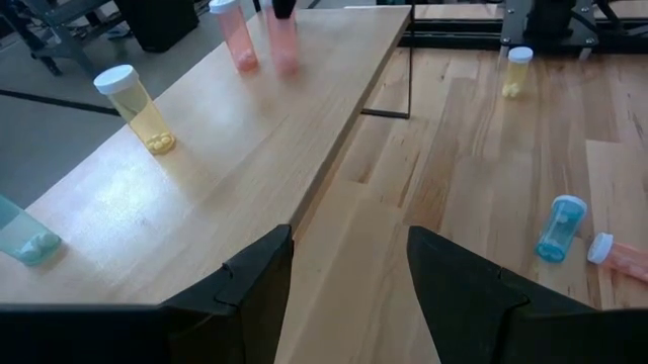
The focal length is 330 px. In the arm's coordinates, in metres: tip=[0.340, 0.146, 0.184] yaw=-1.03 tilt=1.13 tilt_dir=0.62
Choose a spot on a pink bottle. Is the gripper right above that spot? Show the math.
Pink bottle: pixel (613, 254)
Spot straight below the gripper: below the image
Error right in the image ≈ 0.198 m
Error up in the image ≈ 0.084 m
Image right, in the arm's axes = (cos(yaw), sin(yaw)) = (cos(-1.03), sin(-1.03)) = (0.515, -0.857)
Image up, in the arm's axes = (-sin(yaw), cos(yaw)) = (0.857, 0.515)
Move = error right * image right + error up * image up = 0.198 * (0.515, -0.857) + 0.084 * (0.857, 0.515) = (0.174, -0.126) m
Target = tip + move = (0.340, 0.146) + (0.174, -0.126) = (0.514, 0.020) m
Length of the move = sqrt(0.174^2 + (-0.126)^2) = 0.215 m
Lined up (within 0.02 m)? 0.215 >= 0.02, so no
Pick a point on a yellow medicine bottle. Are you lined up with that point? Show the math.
Yellow medicine bottle: pixel (117, 84)
Spot straight below the gripper: below the image
Error right in the image ≈ -0.144 m
Error up in the image ≈ 0.131 m
Image right, in the arm's axes = (cos(yaw), sin(yaw)) = (cos(-1.03), sin(-1.03)) = (0.515, -0.857)
Image up, in the arm's axes = (-sin(yaw), cos(yaw)) = (0.857, 0.515)
Move = error right * image right + error up * image up = -0.144 * (0.515, -0.857) + 0.131 * (0.857, 0.515) = (0.038, 0.191) m
Target = tip + move = (0.340, 0.146) + (0.038, 0.191) = (0.378, 0.337) m
Length of the move = sqrt(0.038^2 + 0.191^2) = 0.195 m
Lined up (within 0.02 m)? 0.195 >= 0.02, so no
